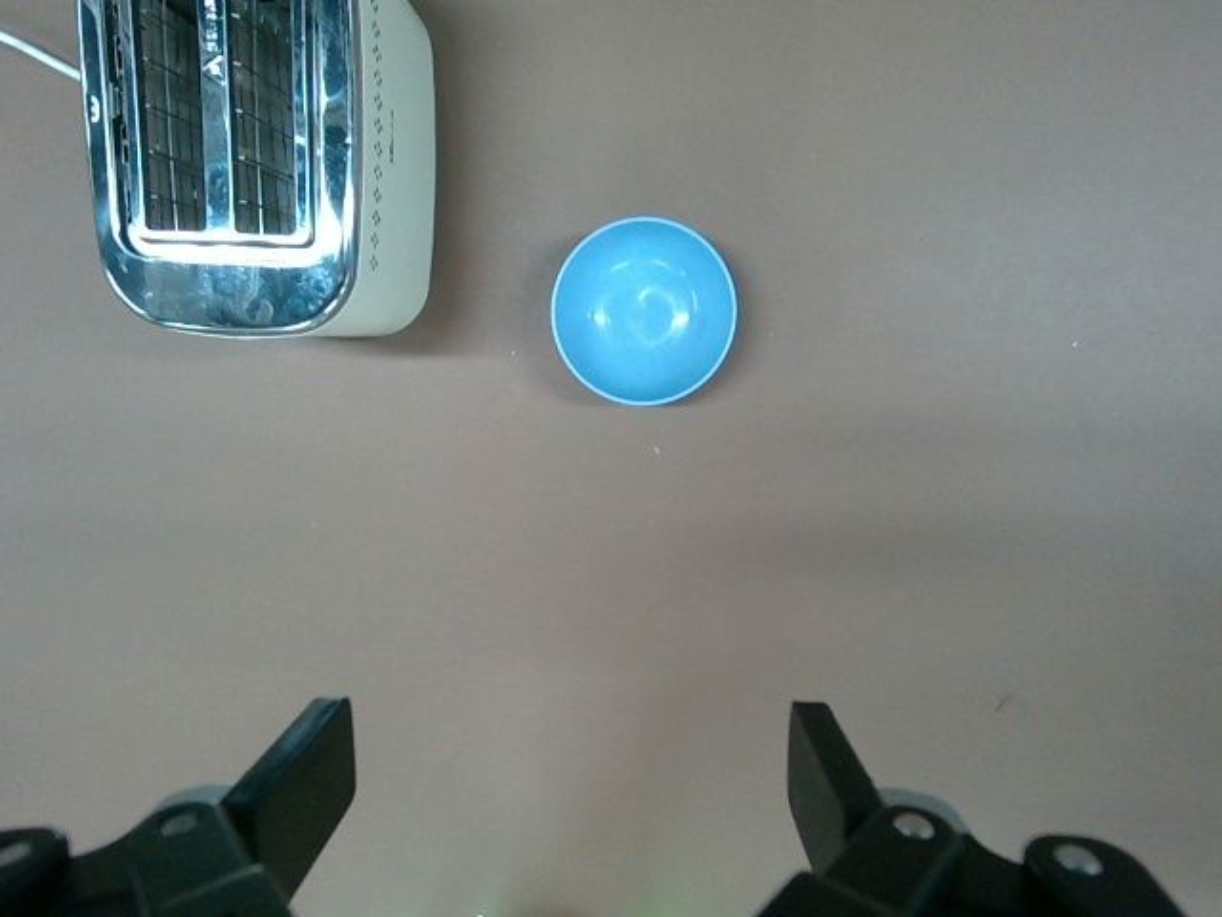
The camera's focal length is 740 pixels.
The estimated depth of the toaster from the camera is 415mm.
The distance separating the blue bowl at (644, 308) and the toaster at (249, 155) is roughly 285mm.
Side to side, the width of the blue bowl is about 140mm.
